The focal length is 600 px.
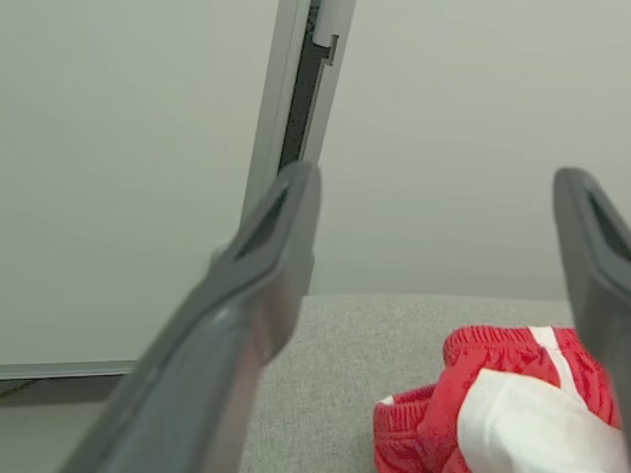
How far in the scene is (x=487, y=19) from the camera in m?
0.642

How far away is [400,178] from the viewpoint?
73.0 cm

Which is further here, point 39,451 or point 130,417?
point 39,451

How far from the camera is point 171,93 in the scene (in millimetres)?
627

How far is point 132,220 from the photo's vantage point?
0.692 m

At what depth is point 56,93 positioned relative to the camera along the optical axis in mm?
607

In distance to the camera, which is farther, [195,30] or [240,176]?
[240,176]

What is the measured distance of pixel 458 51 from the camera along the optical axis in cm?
65.5

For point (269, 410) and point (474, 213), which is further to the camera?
point (474, 213)

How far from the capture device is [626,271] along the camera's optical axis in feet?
0.252

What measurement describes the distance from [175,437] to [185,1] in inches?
22.82

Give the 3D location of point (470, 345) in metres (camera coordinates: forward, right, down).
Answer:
(0.301, 0.078, 0.056)

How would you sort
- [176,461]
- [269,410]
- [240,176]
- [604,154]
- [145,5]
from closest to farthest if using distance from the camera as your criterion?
[176,461] → [269,410] → [145,5] → [240,176] → [604,154]

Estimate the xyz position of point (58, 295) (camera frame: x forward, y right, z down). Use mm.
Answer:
(720, -272, 60)

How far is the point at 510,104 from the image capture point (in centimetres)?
70.4

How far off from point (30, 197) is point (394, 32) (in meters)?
0.407

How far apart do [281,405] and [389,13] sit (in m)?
0.433

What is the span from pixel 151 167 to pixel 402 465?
1.515ft

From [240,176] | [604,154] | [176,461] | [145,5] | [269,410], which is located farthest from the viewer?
[604,154]

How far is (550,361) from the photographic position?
283 millimetres

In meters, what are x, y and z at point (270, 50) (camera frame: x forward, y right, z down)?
(0.621, -0.048, -0.194)

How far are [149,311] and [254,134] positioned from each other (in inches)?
9.69

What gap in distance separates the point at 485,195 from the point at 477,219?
0.037 meters
